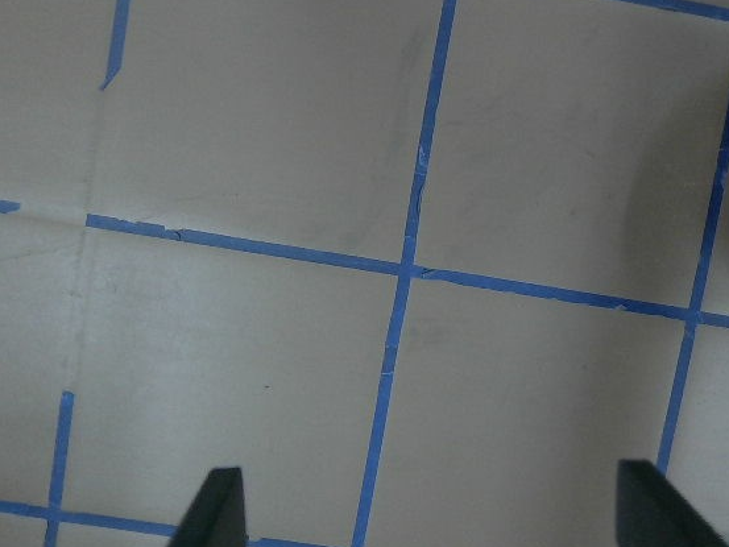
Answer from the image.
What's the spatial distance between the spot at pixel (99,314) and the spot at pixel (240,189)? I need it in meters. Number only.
0.147
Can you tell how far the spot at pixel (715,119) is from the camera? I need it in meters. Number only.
0.473
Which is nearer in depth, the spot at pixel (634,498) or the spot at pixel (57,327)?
spot at pixel (634,498)
